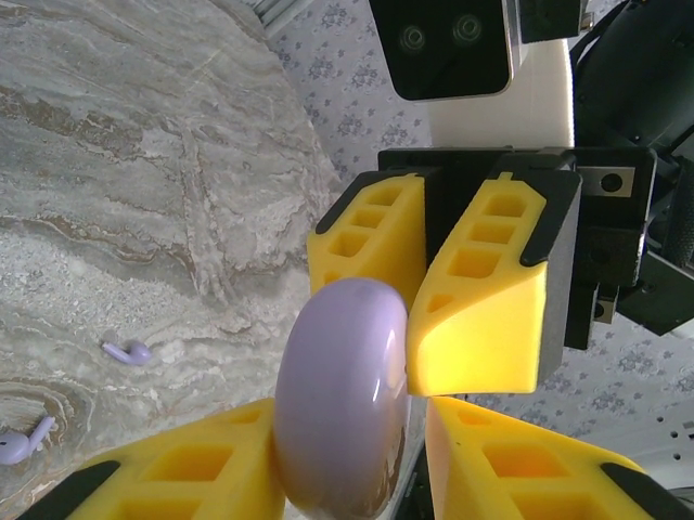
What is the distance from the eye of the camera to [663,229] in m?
0.21

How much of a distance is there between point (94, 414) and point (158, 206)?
18.5cm

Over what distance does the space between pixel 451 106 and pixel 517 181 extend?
51 millimetres

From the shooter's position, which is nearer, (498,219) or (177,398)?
(498,219)

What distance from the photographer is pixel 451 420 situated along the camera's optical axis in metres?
0.08

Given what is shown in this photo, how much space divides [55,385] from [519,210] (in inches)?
11.29

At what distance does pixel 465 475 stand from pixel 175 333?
32.7 centimetres

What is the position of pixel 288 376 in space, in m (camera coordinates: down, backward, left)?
(0.019, -0.070, 0.010)

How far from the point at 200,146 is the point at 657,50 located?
1.350 feet

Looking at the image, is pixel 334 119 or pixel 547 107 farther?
pixel 334 119

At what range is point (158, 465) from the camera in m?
0.06

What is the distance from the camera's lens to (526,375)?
9.9 centimetres

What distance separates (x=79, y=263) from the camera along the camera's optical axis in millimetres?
302

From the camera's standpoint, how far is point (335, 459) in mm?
66

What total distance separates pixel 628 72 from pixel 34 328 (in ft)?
1.13

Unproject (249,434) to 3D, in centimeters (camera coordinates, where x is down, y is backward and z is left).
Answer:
(2.9, -7.0, 1.7)

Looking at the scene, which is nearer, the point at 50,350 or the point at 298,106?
the point at 50,350

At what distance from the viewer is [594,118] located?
18.3cm

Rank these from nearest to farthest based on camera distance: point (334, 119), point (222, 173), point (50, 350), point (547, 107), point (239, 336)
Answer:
point (547, 107), point (50, 350), point (239, 336), point (222, 173), point (334, 119)

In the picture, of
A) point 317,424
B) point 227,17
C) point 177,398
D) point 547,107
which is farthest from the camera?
point 227,17

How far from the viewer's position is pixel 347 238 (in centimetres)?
12.4

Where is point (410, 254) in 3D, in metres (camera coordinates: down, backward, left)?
(-0.002, -0.134, -0.018)

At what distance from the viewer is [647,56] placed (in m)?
0.17
